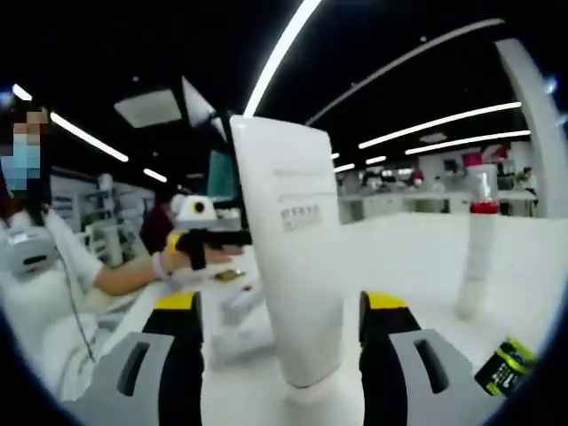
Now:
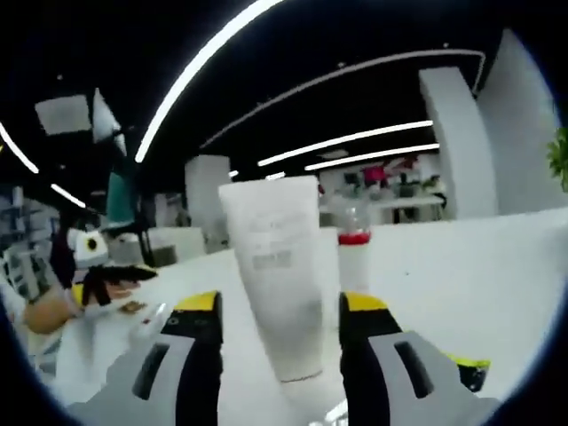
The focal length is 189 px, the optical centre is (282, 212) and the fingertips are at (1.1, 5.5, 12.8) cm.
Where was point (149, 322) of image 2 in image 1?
[250, 289]
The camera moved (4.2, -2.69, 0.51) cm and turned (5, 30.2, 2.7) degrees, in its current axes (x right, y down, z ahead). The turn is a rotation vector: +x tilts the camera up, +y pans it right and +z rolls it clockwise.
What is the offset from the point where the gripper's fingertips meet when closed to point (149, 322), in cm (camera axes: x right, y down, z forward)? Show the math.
In image 1: (250, 289)
Lens distortion: too large to triangulate
Depth ≈ 18.8 cm
Right of the camera ≈ -19.5 cm
Down from the camera ≈ 16.1 cm
From the fingertips = (right, down, depth) - fingertips = (-19.5, 16.1, 18.8) - (1.1, 5.5, 12.8) = (-20.6, 10.6, 6.0) cm
If I closed now, would that point be between the fingertips? no
